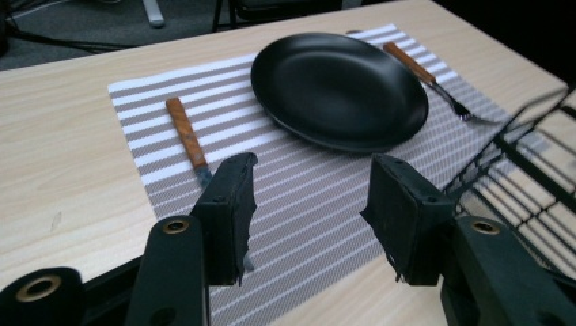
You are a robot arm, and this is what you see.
Input: Depth estimate for the point at (444,129), please.
Options: 18.9 centimeters | 9.9 centimeters | 36.0 centimeters
Output: 36.0 centimeters
Input: Distance of the point at (538,178) from camera < 8.4 centimeters?
Options: No | Yes
Output: No
Input: Give the depth of the point at (398,15) relative to the camera.
Options: 29.7 centimeters | 97.0 centimeters | 175.1 centimeters | 53.7 centimeters
Output: 53.7 centimeters
Input: How far from the camera would you say the point at (385,284) is?
Options: 47.0 centimeters | 23.6 centimeters | 6.0 centimeters | 11.9 centimeters
Output: 23.6 centimeters
Input: From the camera, how far is the point at (271,26)?
Options: 159.3 centimeters | 45.8 centimeters | 24.6 centimeters | 85.5 centimeters
Output: 45.8 centimeters
Input: What's the depth of the point at (23,254) in this frame?
Options: 5.6 centimeters | 11.1 centimeters | 21.7 centimeters | 42.4 centimeters
Output: 21.7 centimeters
